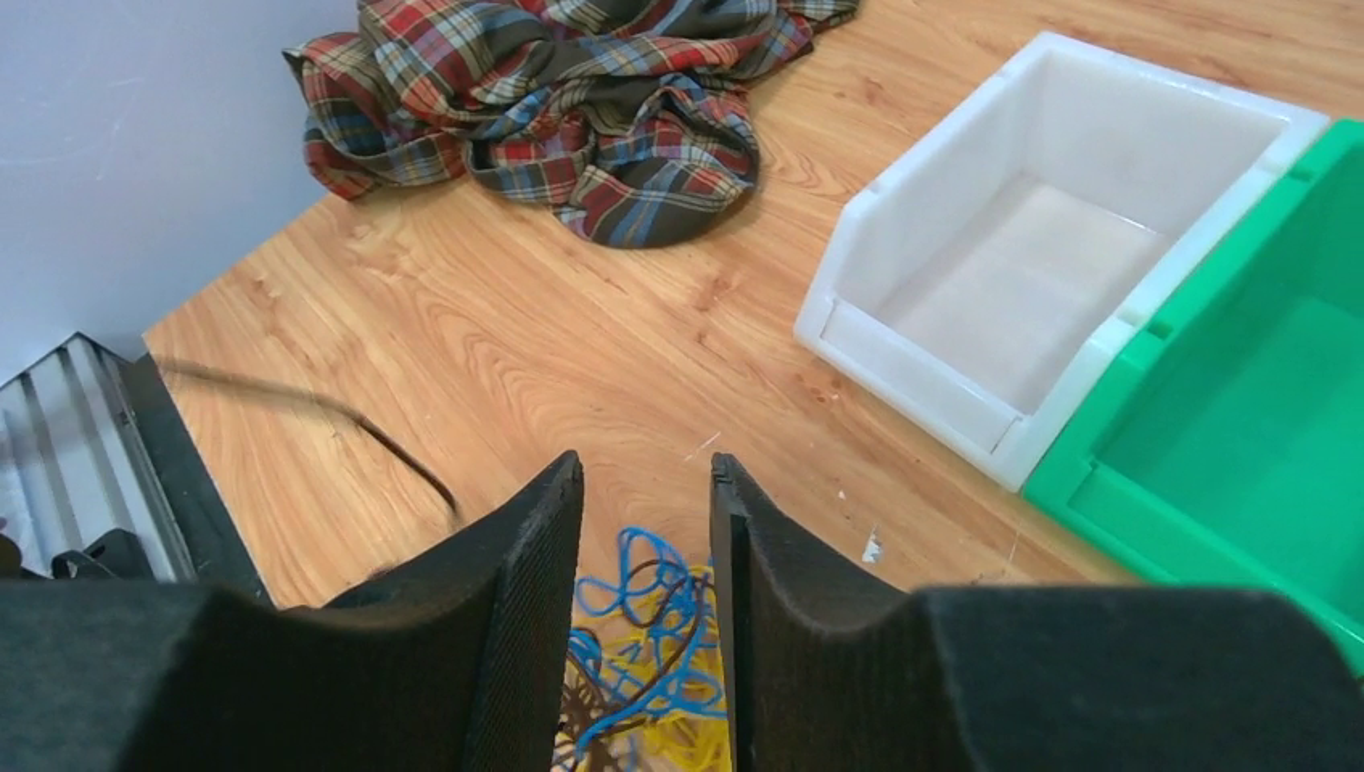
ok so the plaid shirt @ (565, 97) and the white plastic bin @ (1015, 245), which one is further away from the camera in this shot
The plaid shirt.
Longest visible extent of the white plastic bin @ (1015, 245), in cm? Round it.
Around 18 cm.
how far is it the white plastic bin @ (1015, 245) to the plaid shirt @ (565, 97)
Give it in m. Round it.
Around 0.27 m.
